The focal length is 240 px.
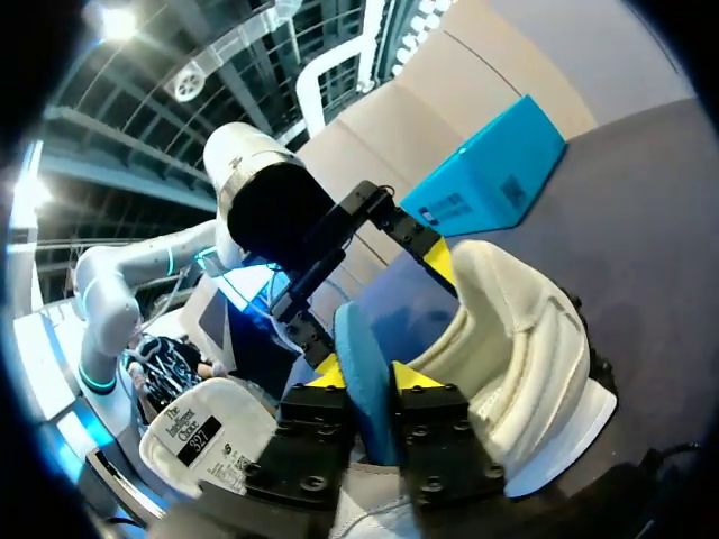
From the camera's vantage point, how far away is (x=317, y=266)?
0.181 meters

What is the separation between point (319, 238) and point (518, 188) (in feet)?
1.065

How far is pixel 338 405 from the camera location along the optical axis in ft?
0.241

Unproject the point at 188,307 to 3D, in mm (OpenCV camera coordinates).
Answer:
(-2197, 362, 2120)

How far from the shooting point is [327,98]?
4355mm

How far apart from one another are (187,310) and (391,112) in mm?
3082

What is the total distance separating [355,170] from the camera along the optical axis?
75.23 inches

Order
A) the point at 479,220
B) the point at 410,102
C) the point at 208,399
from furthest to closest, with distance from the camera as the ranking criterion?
the point at 410,102 > the point at 479,220 > the point at 208,399

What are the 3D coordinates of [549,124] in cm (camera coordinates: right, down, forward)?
(36.9, -32.3, 31.9)

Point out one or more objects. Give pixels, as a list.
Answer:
- blue insole [354, 336]

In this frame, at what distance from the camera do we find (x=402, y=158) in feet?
6.328

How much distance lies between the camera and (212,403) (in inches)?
3.66

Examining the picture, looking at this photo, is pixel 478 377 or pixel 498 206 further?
pixel 498 206

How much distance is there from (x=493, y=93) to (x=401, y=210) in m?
2.201

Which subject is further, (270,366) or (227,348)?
(270,366)

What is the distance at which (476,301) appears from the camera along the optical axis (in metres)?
0.107

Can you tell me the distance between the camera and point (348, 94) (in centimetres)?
450.2

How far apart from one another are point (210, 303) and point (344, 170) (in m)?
1.936
